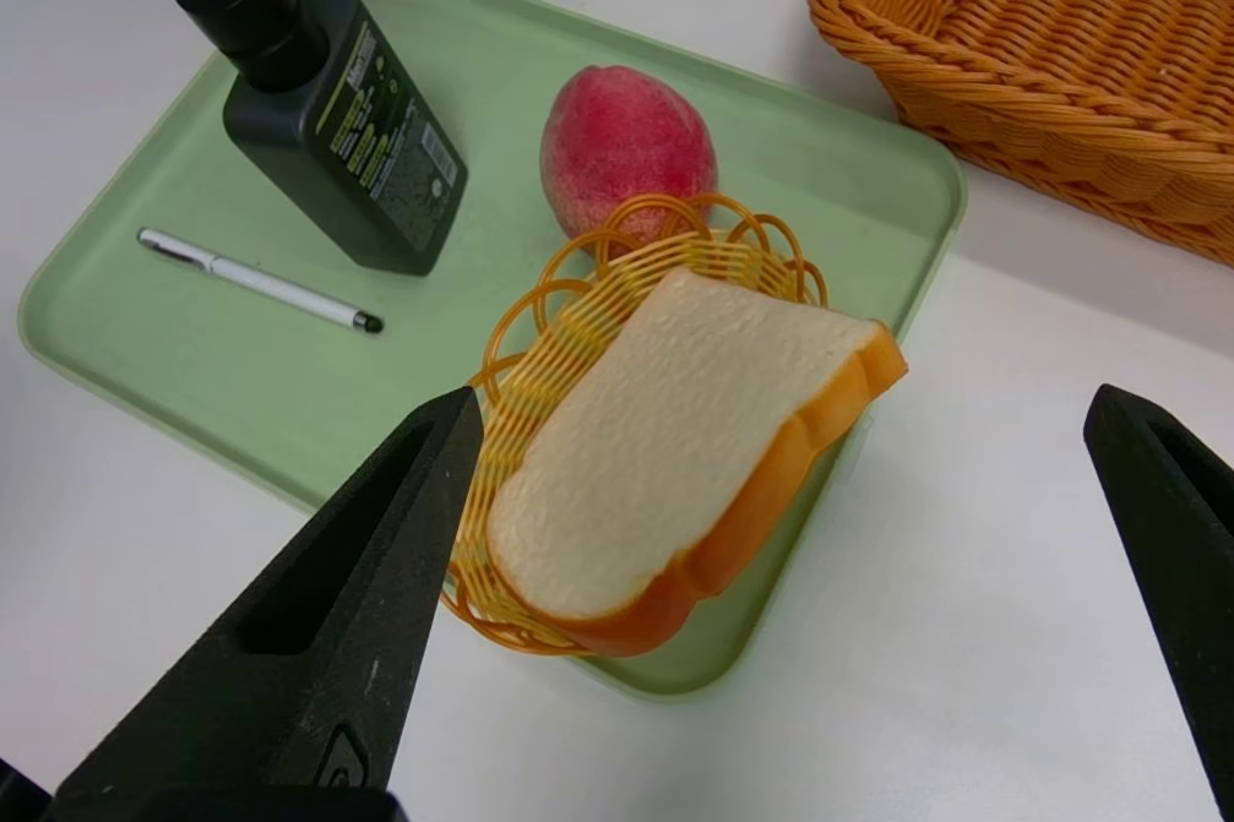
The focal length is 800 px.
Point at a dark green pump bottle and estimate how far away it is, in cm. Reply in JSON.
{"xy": [332, 124], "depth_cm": 28.2}
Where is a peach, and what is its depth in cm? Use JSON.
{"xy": [626, 139], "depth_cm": 29.5}
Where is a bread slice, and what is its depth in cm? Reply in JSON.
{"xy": [735, 377], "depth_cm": 25.6}
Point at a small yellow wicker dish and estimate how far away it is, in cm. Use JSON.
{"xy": [523, 384], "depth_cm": 29.8}
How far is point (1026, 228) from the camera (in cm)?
34.6
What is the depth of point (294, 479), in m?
0.341
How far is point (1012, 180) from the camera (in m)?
0.354
